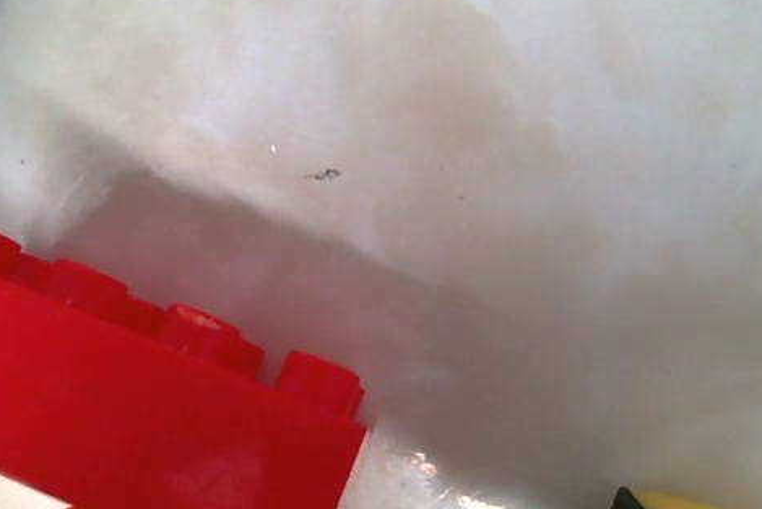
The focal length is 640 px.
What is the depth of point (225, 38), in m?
0.088
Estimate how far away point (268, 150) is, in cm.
9.1
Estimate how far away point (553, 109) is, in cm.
8.3
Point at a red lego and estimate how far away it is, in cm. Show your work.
Location: (127, 405)
Edge pixels: (52, 495), (131, 296)
Size in the image = sqrt((131 - 52)^2 + (495 - 296)^2) = 214 px
Physical size: about 2.5 cm
Distance = focal length * physical size / size in the image = 640 * 2.5 / 214 = 7.5 cm
